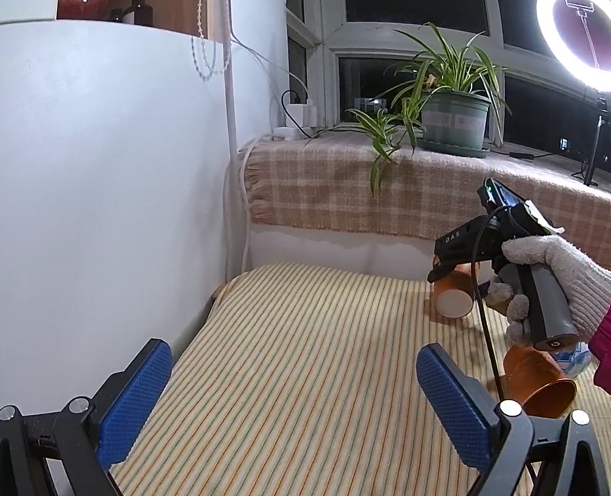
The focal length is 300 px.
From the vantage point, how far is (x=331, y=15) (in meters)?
0.90

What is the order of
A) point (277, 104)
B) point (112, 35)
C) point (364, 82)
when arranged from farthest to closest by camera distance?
point (364, 82) > point (277, 104) > point (112, 35)

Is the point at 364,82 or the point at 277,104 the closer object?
the point at 277,104

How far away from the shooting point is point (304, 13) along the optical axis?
2.902ft

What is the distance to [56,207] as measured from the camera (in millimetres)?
192

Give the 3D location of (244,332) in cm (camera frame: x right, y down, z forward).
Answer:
(-7.6, 10.5, 35.7)

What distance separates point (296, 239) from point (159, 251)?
0.25 m

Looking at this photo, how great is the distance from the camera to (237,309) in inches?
15.75

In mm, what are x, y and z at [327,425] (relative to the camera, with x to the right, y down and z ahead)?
(22, 161, 236)

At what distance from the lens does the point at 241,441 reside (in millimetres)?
219

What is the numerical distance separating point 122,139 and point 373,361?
0.37 meters

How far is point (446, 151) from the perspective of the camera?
0.46 meters

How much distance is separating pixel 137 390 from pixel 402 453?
0.23m

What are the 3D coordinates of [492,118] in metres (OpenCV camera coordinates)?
(0.749, -0.524, 0.932)

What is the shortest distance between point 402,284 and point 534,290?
264mm

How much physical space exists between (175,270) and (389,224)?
13.01 inches

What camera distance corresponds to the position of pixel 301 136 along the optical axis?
604mm

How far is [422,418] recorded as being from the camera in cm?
23.5

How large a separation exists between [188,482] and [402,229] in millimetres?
441

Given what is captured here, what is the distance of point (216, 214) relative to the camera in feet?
1.53

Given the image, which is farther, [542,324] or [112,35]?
[112,35]

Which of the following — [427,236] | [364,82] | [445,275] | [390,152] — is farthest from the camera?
[364,82]

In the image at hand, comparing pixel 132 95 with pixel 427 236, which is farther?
pixel 427 236
